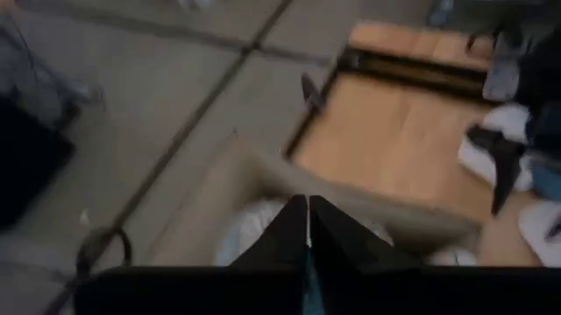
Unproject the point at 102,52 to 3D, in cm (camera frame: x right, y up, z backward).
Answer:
(-159.6, 95.8, -248.3)

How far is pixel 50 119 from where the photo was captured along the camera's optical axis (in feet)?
6.892

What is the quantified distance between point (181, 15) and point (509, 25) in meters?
2.587

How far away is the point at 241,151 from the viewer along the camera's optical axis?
36.1 cm

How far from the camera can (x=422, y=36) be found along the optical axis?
668 millimetres

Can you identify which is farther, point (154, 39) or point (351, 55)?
point (154, 39)

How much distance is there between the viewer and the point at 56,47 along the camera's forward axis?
2656 millimetres

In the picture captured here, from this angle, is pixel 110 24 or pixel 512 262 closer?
pixel 512 262

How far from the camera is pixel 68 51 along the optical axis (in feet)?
8.500

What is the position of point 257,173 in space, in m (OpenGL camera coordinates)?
(-0.036, -0.019, -0.400)

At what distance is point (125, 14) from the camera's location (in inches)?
107.52

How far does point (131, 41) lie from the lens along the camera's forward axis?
2.476 m

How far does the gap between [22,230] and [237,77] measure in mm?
1622

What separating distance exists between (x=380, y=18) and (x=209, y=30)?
1356 millimetres

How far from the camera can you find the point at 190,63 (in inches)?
85.42

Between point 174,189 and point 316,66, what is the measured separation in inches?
47.10

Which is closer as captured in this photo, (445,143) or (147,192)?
(445,143)
